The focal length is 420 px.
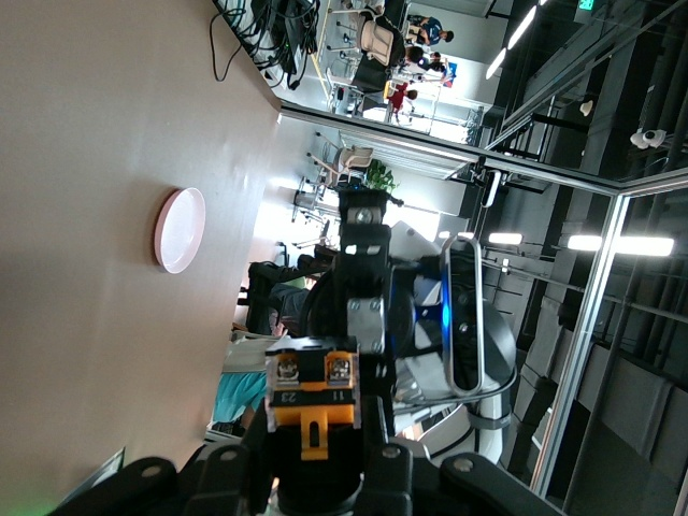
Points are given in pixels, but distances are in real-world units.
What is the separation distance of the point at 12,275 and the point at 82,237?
0.383 feet

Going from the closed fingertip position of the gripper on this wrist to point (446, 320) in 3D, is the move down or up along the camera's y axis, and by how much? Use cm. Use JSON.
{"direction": "up", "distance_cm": 2.4}

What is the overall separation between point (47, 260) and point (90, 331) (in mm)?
171

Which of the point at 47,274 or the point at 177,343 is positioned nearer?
the point at 47,274

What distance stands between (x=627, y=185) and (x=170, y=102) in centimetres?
124.8

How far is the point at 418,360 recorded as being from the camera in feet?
0.90

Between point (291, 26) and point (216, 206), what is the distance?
55.5 centimetres

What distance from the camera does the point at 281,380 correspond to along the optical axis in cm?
12.7

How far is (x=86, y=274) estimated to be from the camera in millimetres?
618

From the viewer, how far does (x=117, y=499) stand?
0.10 m

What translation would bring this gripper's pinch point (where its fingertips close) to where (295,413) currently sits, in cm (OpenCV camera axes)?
(-0.5, -1.8, -4.1)

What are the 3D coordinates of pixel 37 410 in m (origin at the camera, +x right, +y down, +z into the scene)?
(-0.440, 0.209, 0.586)

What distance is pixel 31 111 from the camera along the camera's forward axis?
457 millimetres

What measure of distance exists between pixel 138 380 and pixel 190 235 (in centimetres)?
32.3

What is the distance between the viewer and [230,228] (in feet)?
3.92

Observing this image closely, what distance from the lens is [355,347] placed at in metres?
0.14

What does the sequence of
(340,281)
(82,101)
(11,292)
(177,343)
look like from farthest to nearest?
(177,343) → (82,101) → (11,292) → (340,281)

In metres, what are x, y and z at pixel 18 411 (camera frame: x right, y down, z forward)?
(-0.438, 0.198, 0.551)

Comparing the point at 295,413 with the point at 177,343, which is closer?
the point at 295,413

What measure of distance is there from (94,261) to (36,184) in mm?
169

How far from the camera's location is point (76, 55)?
0.50m

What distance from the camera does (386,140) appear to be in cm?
126.2

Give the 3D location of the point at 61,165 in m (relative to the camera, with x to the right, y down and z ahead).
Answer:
(-0.359, -0.123, 0.518)

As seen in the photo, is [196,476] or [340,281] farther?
[340,281]

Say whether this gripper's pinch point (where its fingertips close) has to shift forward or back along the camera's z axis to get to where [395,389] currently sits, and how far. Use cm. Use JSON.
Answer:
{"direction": "forward", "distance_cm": 7.7}

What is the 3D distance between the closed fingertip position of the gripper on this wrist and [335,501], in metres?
0.04

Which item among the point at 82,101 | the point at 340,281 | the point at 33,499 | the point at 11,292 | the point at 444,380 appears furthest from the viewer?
the point at 33,499
